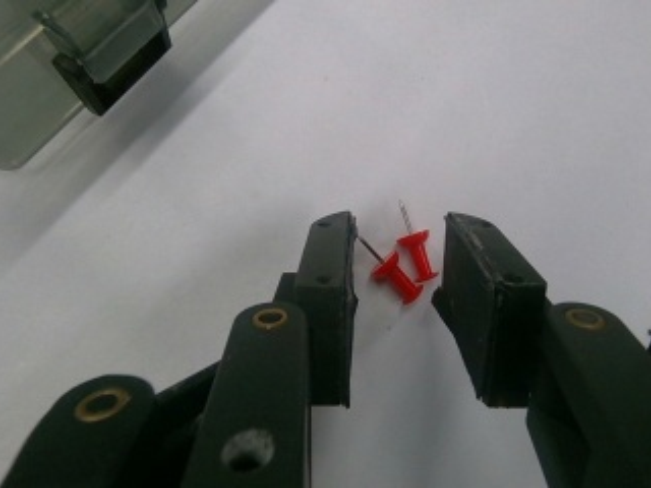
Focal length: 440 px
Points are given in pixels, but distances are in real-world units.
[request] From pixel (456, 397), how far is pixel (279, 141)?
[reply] distance from pixel (456, 397) to pixel (279, 141) is roughly 8.6 cm
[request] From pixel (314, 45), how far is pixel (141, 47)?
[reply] distance from pixel (314, 45) to pixel (141, 47) is roughly 5.1 cm
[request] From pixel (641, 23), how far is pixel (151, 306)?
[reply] distance from pixel (641, 23) to pixel (151, 306) is roughly 18.4 cm
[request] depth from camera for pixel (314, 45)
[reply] Pixel (314, 45) appears at a camera distance of 13.2 cm.
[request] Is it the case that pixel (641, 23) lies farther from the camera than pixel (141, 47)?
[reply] Yep
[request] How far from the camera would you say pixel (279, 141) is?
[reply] Pixel (279, 141) sits 12.6 cm from the camera.
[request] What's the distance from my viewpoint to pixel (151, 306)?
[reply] The z-distance from the camera to pixel (151, 306) is 11.4 cm.
